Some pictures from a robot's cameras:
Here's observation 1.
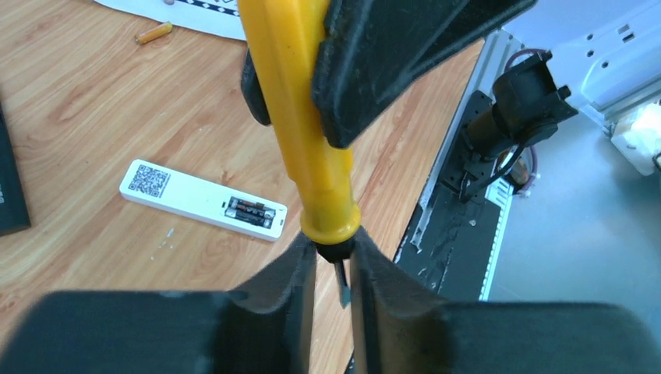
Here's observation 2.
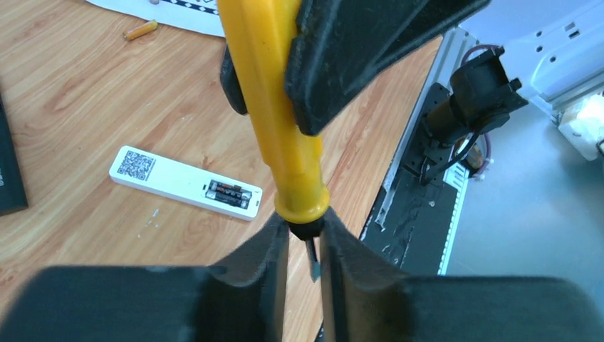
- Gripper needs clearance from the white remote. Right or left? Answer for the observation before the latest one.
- Right.
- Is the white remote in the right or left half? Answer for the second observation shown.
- Left.
